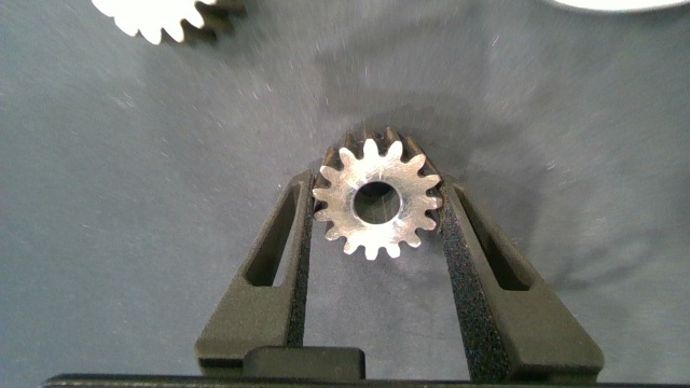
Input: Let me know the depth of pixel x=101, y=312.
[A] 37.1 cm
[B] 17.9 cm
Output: B
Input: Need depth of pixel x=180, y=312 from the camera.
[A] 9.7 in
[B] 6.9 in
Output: B
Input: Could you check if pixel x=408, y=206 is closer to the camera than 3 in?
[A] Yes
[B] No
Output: B
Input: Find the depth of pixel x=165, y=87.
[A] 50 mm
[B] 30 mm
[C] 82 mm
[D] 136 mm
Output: D
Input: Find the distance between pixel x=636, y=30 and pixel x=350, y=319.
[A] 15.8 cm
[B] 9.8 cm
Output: A
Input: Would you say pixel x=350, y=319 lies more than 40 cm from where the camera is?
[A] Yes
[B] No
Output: B
